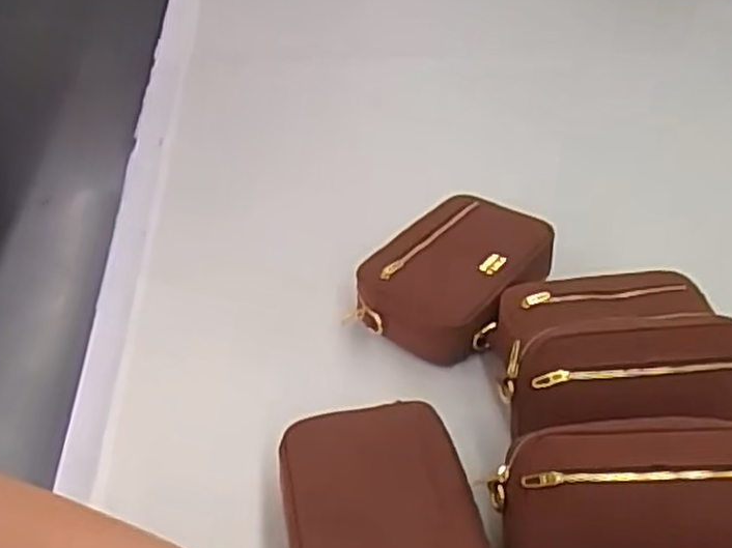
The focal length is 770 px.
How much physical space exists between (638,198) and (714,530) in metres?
1.047

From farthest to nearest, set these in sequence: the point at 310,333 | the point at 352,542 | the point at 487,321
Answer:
the point at 310,333
the point at 487,321
the point at 352,542

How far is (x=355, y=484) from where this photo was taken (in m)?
0.512

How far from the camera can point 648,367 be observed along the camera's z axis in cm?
54.5

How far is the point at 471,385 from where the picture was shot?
0.679 metres

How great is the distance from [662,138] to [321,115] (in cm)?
63.4

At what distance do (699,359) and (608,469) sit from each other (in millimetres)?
128

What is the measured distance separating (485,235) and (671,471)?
1.037 ft

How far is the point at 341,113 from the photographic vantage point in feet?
4.621

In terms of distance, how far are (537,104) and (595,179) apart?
0.633ft

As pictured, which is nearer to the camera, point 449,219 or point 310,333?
point 449,219

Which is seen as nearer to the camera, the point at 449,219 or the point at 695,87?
the point at 449,219

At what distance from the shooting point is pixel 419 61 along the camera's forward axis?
4.203ft

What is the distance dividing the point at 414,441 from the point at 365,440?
36 mm

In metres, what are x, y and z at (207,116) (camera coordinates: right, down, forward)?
(-0.284, -0.282, 1.487)

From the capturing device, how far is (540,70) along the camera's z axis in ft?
4.258

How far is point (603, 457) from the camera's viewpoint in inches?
18.93

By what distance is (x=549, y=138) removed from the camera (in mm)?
1390

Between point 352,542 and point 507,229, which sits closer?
point 352,542

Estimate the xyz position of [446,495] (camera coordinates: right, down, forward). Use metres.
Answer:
(0.056, 0.153, 0.516)

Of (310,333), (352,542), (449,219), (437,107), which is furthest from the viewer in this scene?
(437,107)

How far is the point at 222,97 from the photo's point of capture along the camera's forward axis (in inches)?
58.44

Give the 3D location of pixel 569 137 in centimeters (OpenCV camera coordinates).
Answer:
(36.6, -24.1, 139.2)
